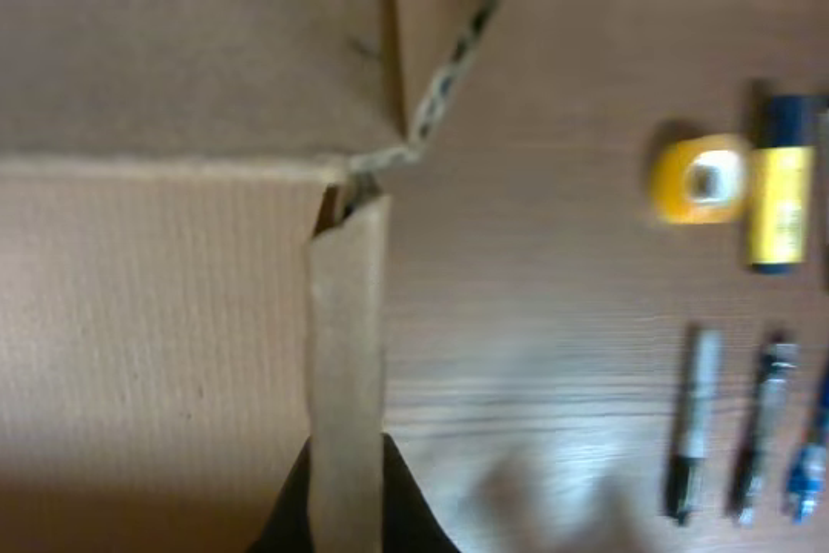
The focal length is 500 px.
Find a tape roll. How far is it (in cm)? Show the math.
Position in the image: (699, 177)
Opposite edges: (700, 139), (700, 223)
Span in the image = 223 − 139 = 84 px
Actual span ≈ 5.2 cm
Depth = focal length × actual span ÷ span in the image = 500 × 5.2 ÷ 84 = 31.0 cm
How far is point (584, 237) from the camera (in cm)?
31.5
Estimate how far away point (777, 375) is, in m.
0.347
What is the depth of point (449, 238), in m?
0.299
